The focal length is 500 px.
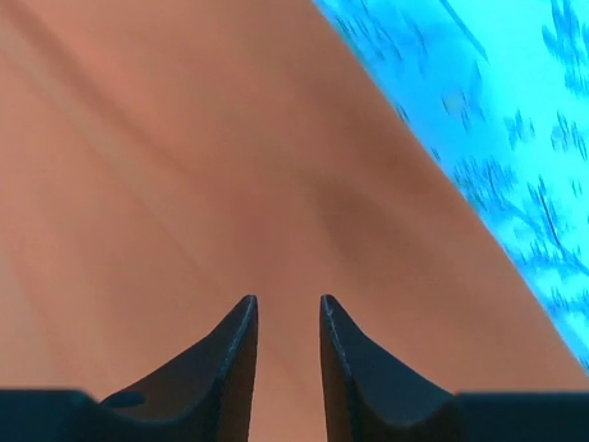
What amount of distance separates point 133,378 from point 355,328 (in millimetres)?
178

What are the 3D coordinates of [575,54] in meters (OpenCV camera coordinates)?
(0.097, -0.057, 0.174)

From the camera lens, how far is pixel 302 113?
0.190 m

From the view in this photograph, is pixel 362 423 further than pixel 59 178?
No

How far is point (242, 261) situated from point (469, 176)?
0.100 metres

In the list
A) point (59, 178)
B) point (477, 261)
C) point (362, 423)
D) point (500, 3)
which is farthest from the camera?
point (59, 178)

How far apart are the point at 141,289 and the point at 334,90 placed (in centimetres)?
12.7

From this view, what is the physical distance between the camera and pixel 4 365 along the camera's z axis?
0.864 ft

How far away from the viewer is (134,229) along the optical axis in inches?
8.80

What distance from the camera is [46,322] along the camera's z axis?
0.816 feet

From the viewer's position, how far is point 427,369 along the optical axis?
22.3 centimetres

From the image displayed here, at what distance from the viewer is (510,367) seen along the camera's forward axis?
21.6 cm

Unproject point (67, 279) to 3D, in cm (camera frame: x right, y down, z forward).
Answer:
(-10.9, 2.8, 23.8)

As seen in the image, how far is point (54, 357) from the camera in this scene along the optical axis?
256 millimetres

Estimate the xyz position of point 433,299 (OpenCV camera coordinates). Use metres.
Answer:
(0.059, 0.033, 0.211)

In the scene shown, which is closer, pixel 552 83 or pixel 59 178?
pixel 552 83

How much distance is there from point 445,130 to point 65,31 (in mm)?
153

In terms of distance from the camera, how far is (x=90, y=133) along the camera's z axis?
0.696 feet

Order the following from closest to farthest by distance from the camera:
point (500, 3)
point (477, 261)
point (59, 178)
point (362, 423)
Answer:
point (362, 423) < point (500, 3) < point (477, 261) < point (59, 178)

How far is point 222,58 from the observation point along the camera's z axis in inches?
7.56

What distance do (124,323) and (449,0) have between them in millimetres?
197

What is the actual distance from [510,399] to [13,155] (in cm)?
23.7
